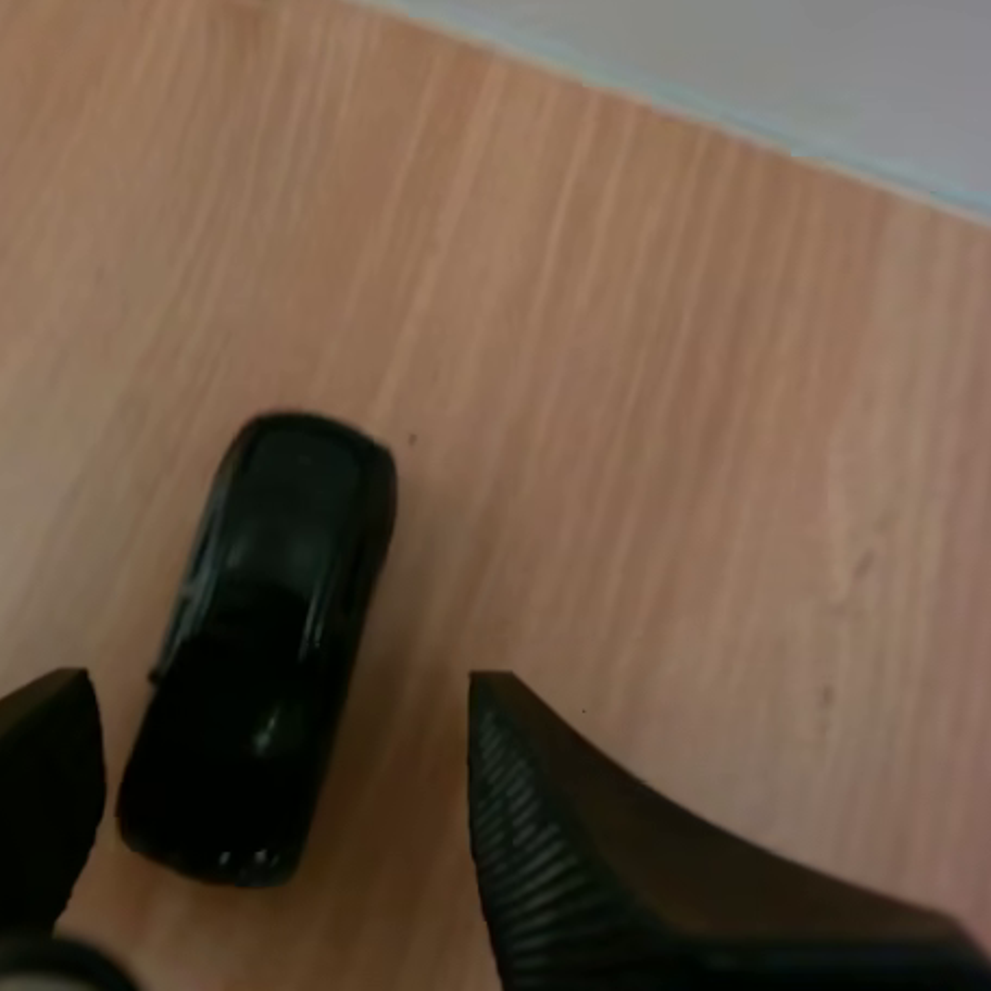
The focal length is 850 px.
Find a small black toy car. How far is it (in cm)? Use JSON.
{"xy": [261, 644], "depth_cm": 11.8}
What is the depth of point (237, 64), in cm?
16.1
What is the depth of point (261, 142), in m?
0.157
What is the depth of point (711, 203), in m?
0.157
